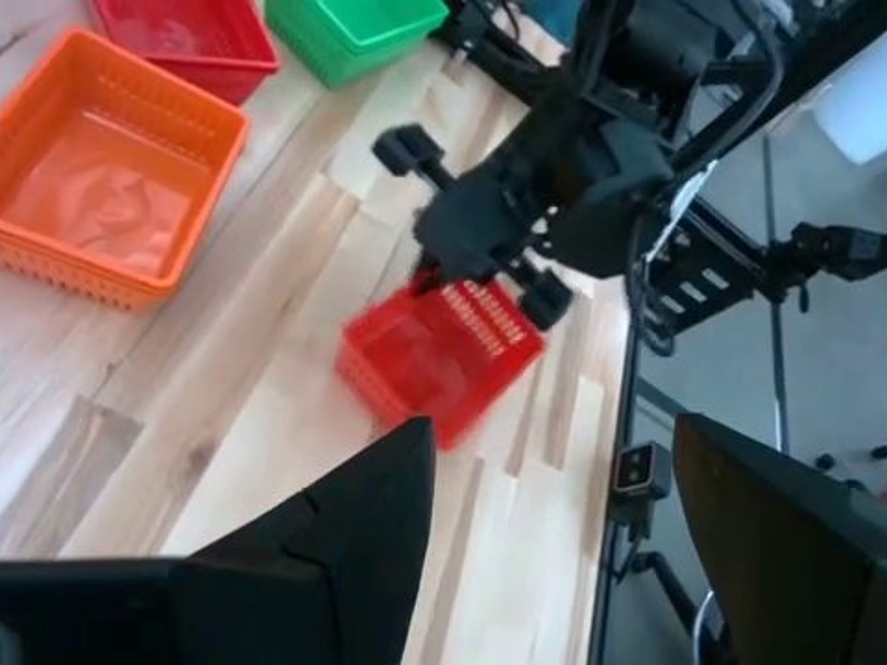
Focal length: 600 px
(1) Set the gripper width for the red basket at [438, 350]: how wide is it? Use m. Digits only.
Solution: 0.140
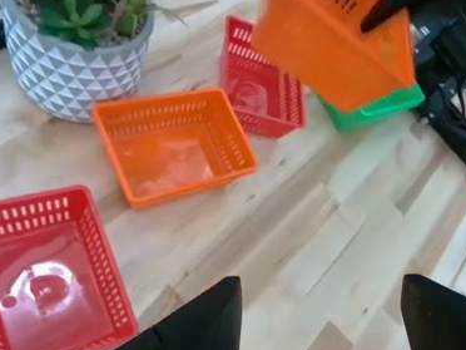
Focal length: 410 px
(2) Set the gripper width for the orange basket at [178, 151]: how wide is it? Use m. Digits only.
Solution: 0.155
